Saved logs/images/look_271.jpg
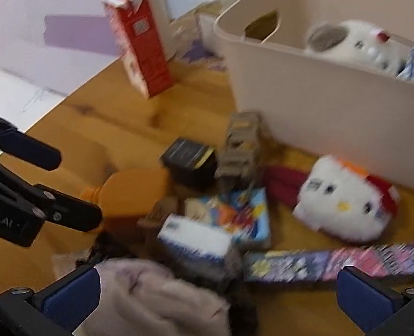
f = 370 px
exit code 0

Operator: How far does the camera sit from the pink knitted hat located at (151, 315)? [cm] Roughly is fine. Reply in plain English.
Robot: It's about 13 cm away.
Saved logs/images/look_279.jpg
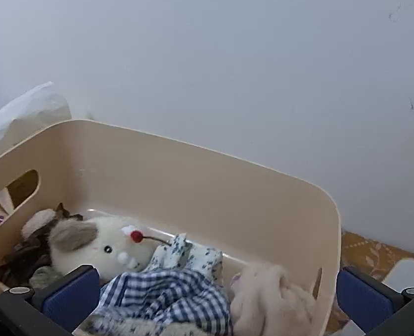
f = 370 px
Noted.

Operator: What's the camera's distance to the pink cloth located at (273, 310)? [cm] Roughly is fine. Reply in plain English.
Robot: Depth: 19 cm.
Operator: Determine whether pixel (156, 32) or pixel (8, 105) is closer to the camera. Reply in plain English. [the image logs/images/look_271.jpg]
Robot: Pretty sure it's pixel (156, 32).
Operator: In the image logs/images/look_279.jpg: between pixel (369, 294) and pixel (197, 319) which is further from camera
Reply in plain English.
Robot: Pixel (197, 319), I'd say.
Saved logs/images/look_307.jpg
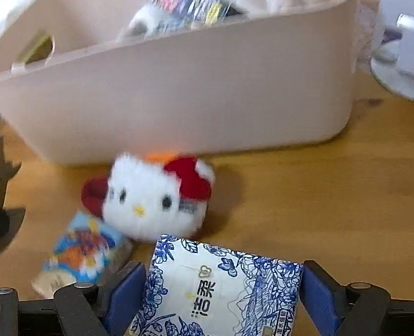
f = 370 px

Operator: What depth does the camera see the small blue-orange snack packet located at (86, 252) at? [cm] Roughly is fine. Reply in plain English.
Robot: It's 18 cm away.
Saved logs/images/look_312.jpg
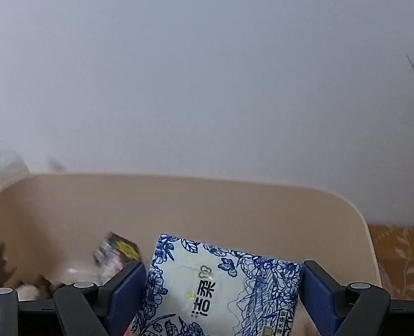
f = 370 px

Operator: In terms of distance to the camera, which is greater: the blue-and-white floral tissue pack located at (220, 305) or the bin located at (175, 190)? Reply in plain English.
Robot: The bin, it's more distant.
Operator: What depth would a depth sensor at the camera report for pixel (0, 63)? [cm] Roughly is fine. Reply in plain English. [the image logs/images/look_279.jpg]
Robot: It's 46 cm away.
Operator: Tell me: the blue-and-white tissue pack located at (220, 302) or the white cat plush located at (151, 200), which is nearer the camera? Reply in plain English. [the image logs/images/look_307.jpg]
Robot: The blue-and-white tissue pack is closer.
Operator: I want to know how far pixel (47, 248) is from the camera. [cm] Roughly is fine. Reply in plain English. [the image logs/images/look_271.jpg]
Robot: Estimated at 27 cm.
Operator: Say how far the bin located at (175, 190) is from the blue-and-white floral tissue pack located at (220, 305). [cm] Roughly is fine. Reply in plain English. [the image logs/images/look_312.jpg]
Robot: Looks like 13 cm.
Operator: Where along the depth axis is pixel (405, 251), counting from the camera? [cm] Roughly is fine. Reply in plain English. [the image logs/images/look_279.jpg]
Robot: Maybe 35 cm.
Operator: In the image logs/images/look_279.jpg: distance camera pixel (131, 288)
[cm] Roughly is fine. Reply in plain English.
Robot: The camera is 19 cm from pixel (131, 288).
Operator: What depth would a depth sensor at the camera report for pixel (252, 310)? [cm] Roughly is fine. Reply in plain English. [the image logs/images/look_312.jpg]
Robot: That's 11 cm.
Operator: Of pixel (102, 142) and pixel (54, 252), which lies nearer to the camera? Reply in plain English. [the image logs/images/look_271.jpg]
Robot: Pixel (54, 252), by the look of it.
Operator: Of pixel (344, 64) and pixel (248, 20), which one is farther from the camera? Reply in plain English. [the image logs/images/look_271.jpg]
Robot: Pixel (248, 20) lies farther out.
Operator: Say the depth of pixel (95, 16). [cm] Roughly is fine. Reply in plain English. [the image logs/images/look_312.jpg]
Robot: Estimated at 28 cm.
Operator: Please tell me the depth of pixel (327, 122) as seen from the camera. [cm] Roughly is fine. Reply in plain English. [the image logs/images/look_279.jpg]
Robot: The depth is 33 cm.
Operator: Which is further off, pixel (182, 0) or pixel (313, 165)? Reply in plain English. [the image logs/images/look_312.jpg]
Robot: Pixel (313, 165), by depth.
